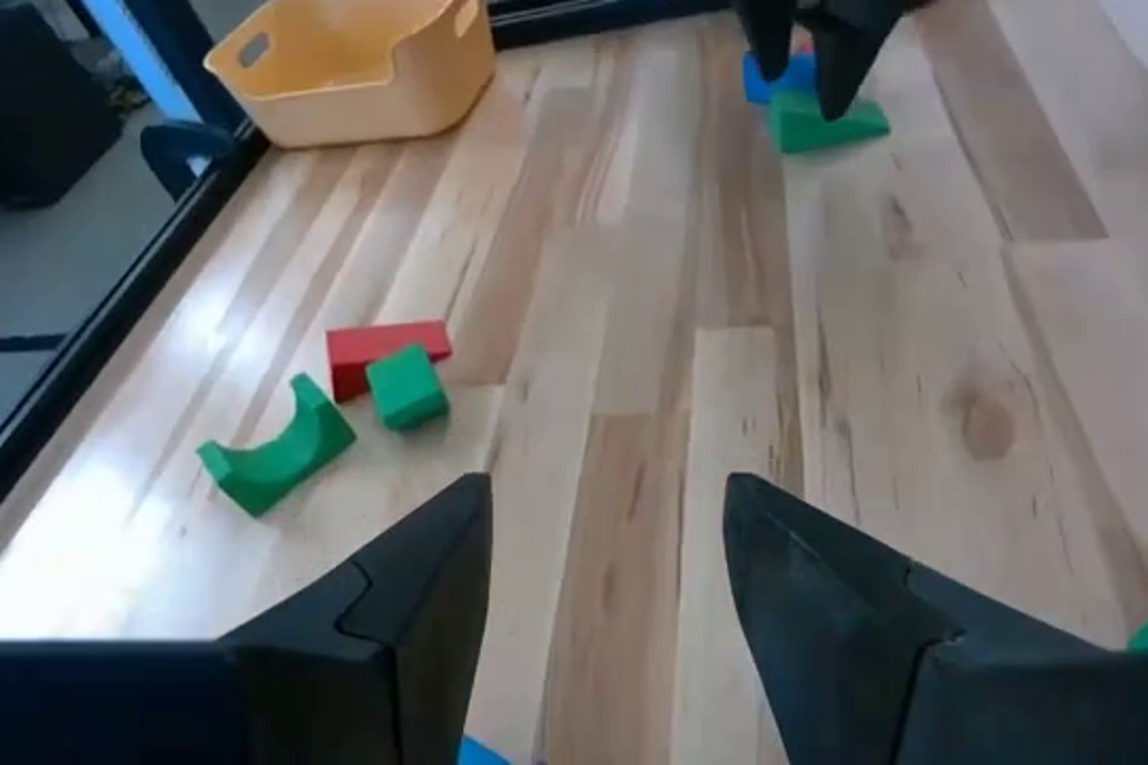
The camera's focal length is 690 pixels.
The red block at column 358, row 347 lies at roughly 34.5cm from the camera.
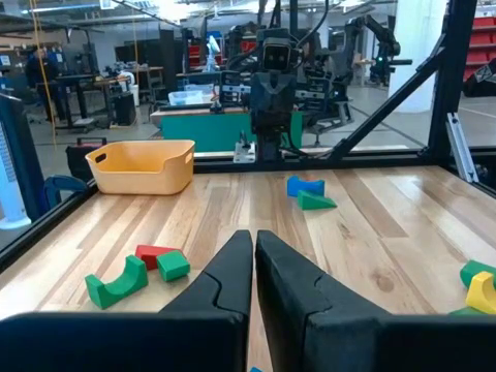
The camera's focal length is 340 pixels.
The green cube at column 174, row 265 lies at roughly 39.0cm from the camera.
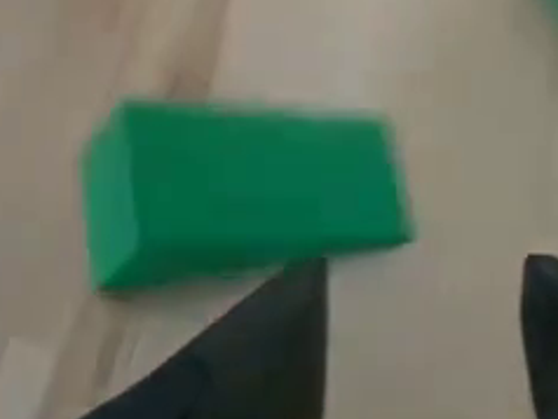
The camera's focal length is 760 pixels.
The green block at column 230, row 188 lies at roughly 15.0cm from the camera.
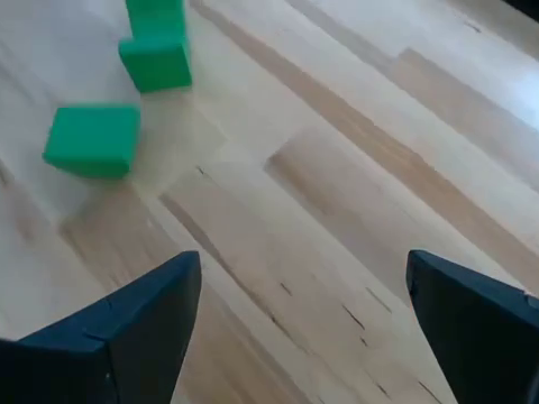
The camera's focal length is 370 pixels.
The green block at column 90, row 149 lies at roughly 15.9cm from the camera.
